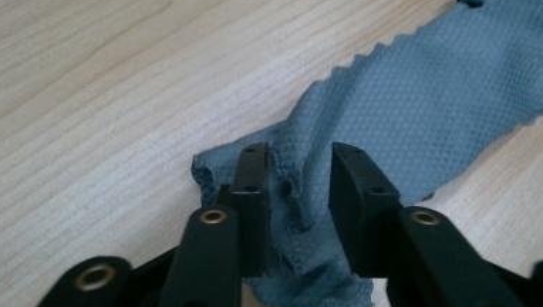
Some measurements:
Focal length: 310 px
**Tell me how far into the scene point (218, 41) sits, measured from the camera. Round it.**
About 0.15 metres

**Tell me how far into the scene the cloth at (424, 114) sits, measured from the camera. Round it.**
About 0.12 metres

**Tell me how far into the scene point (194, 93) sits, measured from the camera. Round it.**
About 0.14 metres

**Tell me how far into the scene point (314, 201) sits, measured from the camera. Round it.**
About 0.10 metres

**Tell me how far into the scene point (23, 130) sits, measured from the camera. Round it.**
About 0.13 metres

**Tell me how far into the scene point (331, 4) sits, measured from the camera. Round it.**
About 0.16 metres

